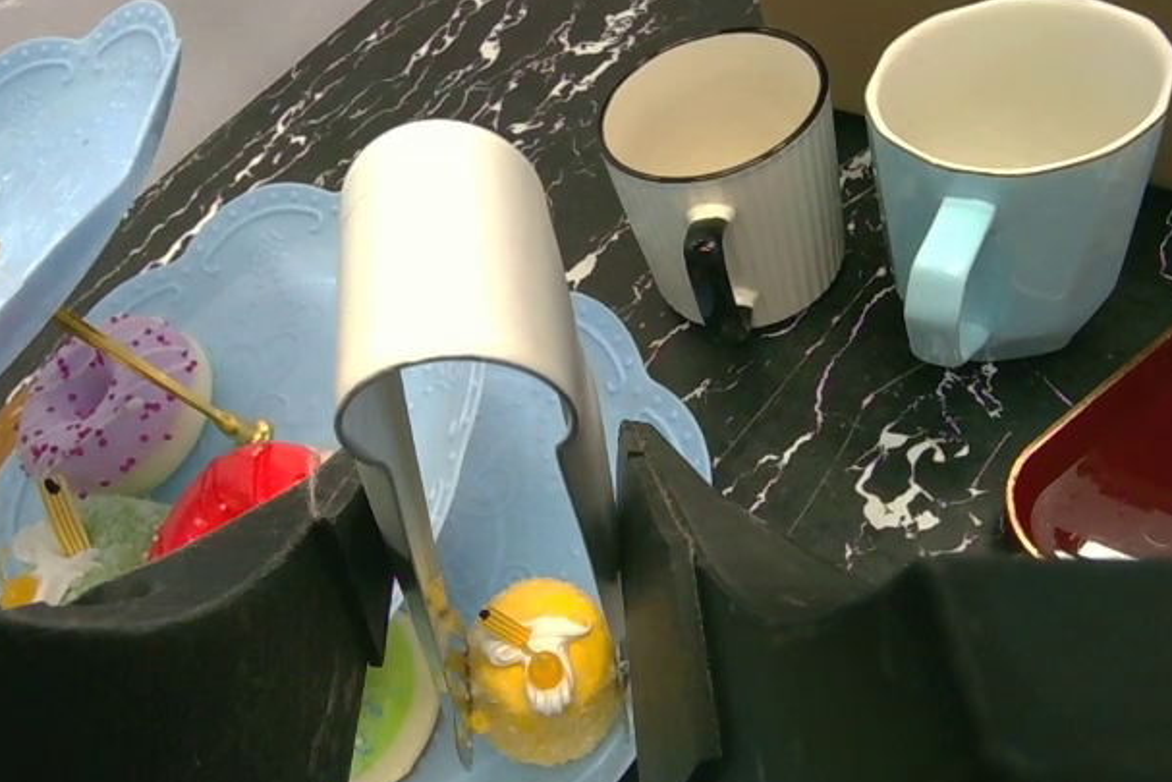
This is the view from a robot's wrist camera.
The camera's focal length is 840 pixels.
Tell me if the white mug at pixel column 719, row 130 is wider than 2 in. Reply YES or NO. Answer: YES
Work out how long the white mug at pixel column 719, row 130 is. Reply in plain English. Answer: Approximately 4.8 in.
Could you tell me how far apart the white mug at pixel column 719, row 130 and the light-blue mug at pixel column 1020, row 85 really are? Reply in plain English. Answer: ~3.9 in
